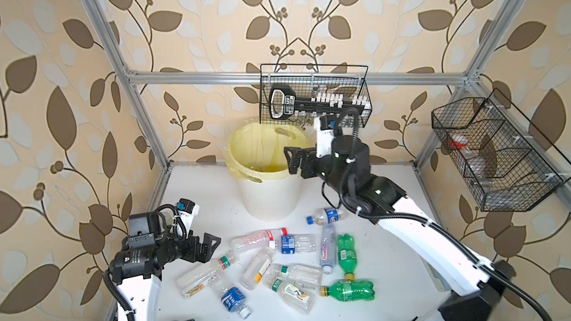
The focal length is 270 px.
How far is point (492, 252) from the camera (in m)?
0.845
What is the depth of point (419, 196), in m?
1.118
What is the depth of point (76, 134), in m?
0.732
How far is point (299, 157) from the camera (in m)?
0.612
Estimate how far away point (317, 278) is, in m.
0.849
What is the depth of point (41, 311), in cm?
63.0
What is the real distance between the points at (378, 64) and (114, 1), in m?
0.841
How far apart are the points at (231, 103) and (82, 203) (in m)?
0.594
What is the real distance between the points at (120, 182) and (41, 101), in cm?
35.1
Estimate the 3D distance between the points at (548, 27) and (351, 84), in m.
0.499
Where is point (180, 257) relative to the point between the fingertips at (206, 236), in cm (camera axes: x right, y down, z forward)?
-3.1, 2.8, -11.2
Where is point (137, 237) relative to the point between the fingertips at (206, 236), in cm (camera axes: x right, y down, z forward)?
-8.5, -3.3, -20.2
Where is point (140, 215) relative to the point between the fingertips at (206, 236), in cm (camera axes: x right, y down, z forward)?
-8.1, -7.8, -19.9
